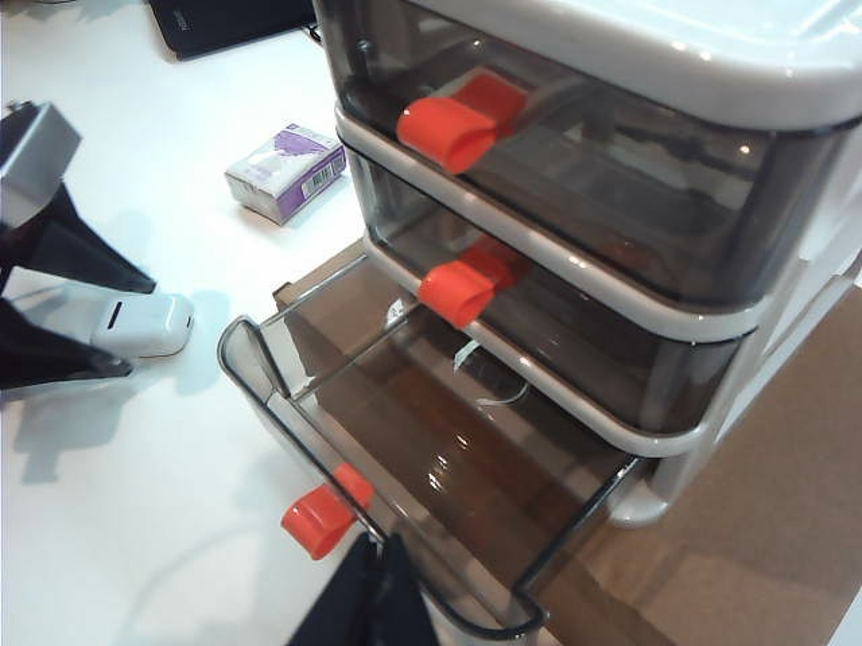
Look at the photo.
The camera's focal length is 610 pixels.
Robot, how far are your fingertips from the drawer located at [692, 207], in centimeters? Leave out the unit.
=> 7.9
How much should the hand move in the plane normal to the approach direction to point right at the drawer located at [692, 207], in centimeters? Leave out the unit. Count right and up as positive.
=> [5.3, 4.2]
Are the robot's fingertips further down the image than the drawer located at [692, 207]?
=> yes
